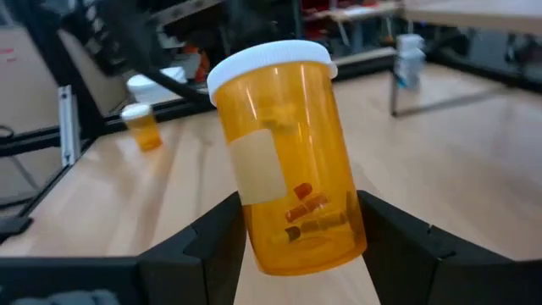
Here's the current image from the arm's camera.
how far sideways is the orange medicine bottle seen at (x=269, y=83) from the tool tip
left by 1.1 centimetres
